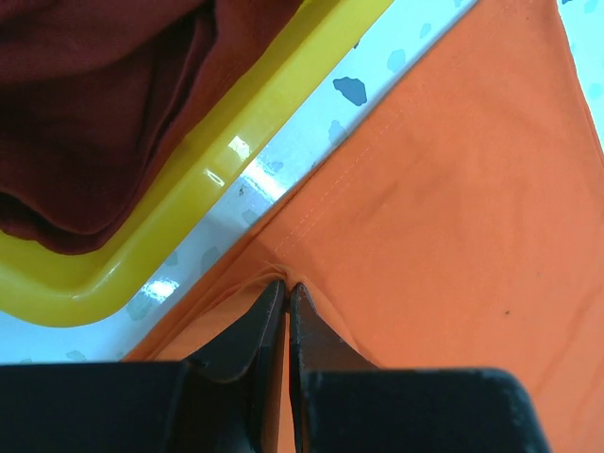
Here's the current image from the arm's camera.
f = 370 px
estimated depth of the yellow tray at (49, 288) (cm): 9.6
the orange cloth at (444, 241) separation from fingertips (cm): 12.1
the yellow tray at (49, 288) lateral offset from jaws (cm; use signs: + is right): -6.0
